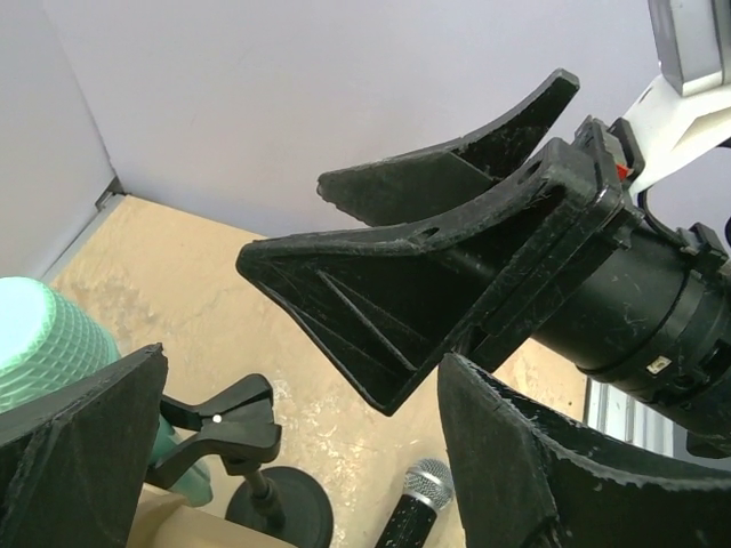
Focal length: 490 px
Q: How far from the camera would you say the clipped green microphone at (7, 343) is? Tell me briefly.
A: Estimated at 132mm.
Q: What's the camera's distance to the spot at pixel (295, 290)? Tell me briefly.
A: Close to 175mm.
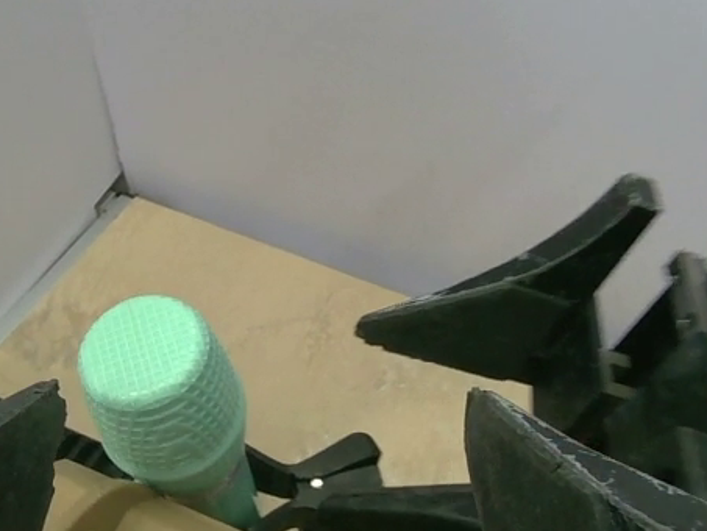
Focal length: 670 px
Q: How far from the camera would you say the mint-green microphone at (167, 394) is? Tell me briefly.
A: Estimated at 167mm.
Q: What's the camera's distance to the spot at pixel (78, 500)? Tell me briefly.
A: Close to 160mm.
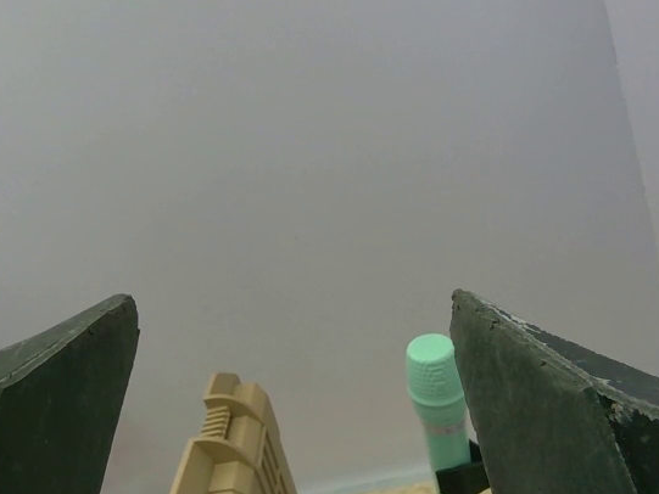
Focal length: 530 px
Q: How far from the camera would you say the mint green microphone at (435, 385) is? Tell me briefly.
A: Estimated at 384mm.
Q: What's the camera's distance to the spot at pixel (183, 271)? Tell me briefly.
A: Close to 762mm.
